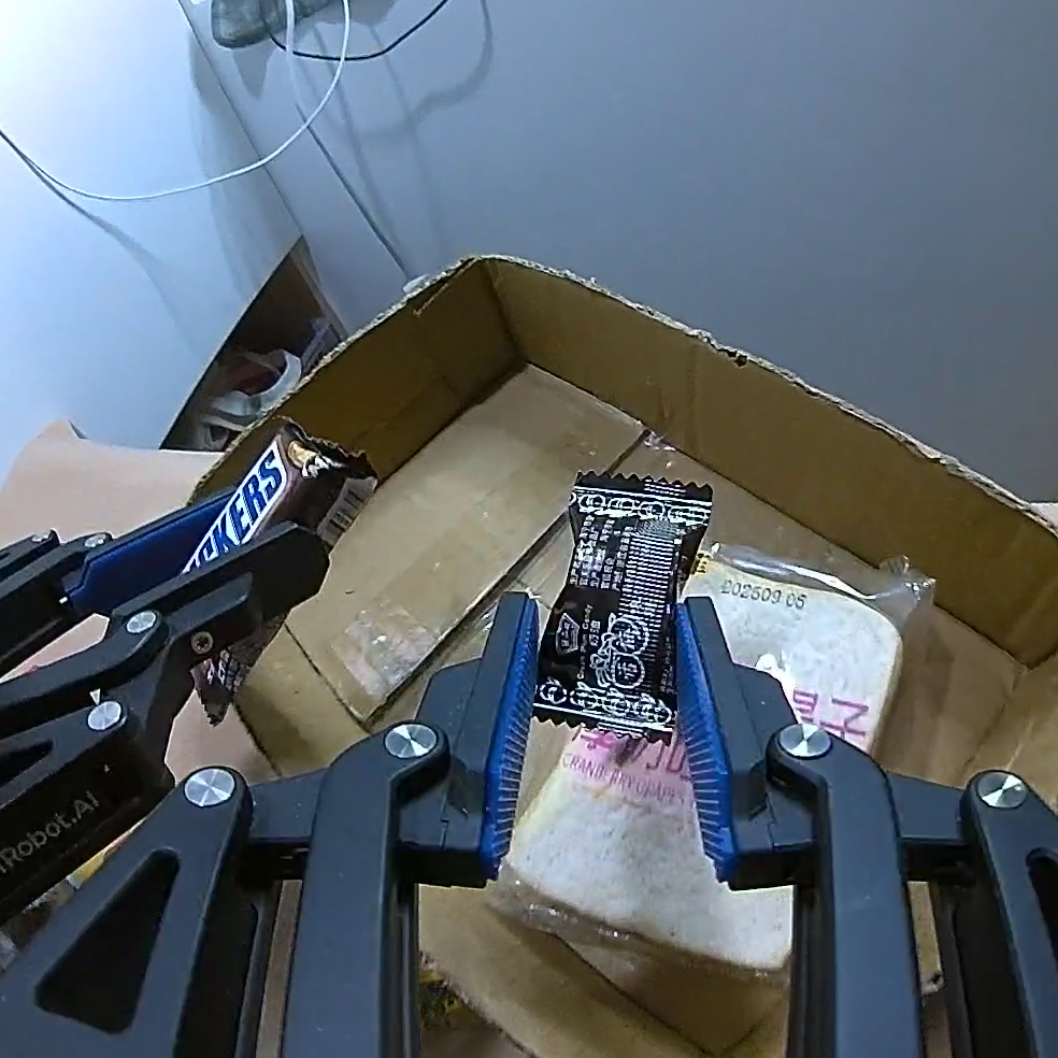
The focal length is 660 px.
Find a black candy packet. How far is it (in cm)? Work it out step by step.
Pixel: (632, 597)
Edge pixels: (600, 729), (643, 478)
Span in pixels = √((643 − 600)² + (729 − 478)²) = 255 px
Real span ≈ 4.9 cm
Distance = focal length × real span ÷ span in pixels = 660 × 4.9 ÷ 255 = 12.7 cm
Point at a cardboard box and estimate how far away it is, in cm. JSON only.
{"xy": [810, 403], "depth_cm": 18.4}
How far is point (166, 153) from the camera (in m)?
0.498
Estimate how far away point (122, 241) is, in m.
0.470
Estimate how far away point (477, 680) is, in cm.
9.2
